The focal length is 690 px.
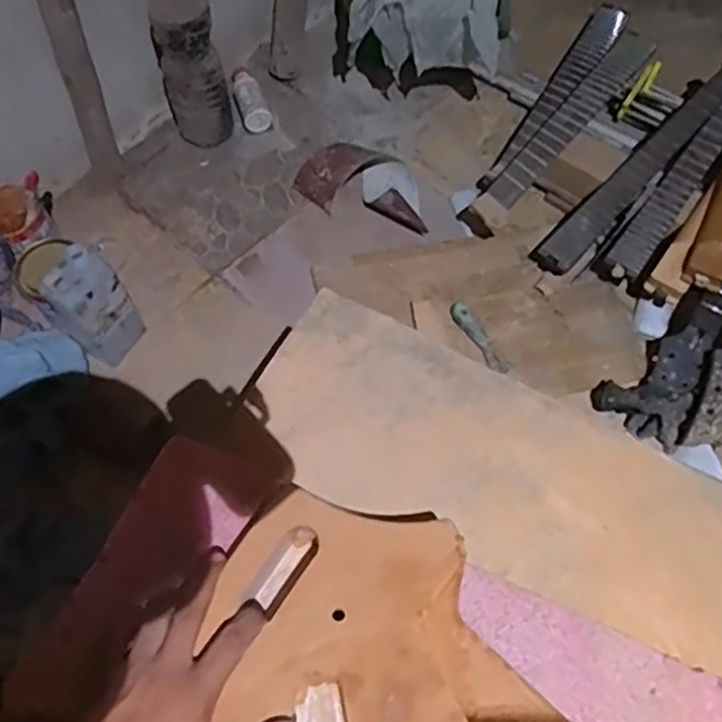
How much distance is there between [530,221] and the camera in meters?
1.229

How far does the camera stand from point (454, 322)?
111.7 cm

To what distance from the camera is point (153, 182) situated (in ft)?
4.141

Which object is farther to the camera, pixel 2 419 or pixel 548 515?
pixel 2 419

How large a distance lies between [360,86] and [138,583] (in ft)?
3.506

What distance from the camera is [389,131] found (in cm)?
132.5

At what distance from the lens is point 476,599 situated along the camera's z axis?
530mm

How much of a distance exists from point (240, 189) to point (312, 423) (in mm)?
772

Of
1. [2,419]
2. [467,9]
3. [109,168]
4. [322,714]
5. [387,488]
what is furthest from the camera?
[109,168]

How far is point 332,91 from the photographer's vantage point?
1311mm

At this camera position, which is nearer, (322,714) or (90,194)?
(322,714)

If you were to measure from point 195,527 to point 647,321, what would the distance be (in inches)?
32.99

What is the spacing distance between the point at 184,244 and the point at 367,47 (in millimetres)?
464

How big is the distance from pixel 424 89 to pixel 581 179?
1.139ft

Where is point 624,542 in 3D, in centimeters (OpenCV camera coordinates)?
(21.5, 14.8, 56.2)

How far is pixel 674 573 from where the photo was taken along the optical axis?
54.8 centimetres

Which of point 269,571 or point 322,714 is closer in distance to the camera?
point 322,714

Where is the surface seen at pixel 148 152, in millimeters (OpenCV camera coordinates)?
(-394, -386, 1276)

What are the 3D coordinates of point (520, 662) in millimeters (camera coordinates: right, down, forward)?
(118, 223, 510)

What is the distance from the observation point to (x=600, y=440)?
0.615 metres

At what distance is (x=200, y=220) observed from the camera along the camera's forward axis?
121.2 cm

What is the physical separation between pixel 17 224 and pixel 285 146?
485mm

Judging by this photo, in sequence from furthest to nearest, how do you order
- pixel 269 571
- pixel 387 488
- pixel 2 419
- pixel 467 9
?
pixel 467 9 > pixel 2 419 > pixel 387 488 > pixel 269 571
